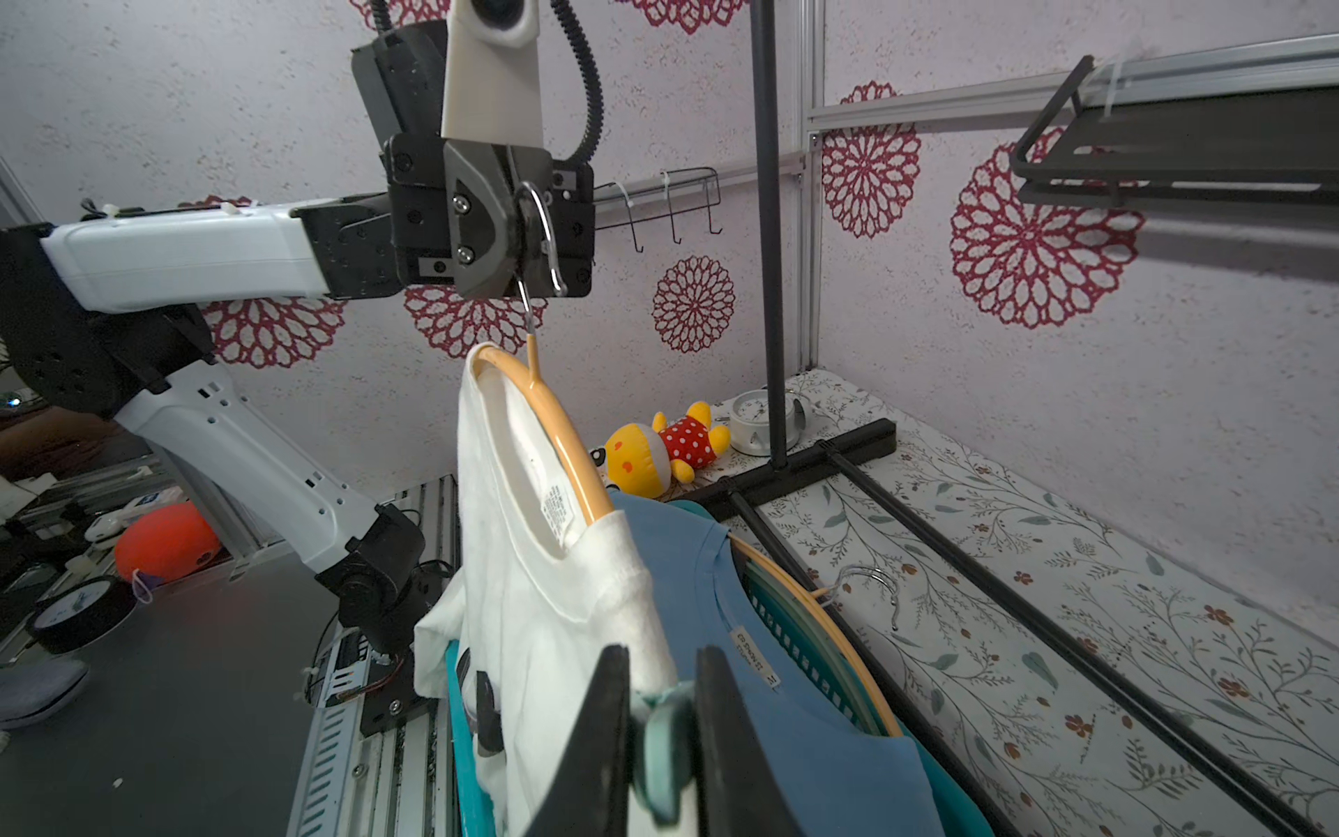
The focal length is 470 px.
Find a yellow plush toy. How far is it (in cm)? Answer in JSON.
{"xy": [648, 455], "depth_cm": 65.2}
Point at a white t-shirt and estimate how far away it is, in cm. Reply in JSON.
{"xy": [546, 594], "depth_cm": 17.6}
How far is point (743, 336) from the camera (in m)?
0.94
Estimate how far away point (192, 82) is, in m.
0.52
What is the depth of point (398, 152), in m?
0.20
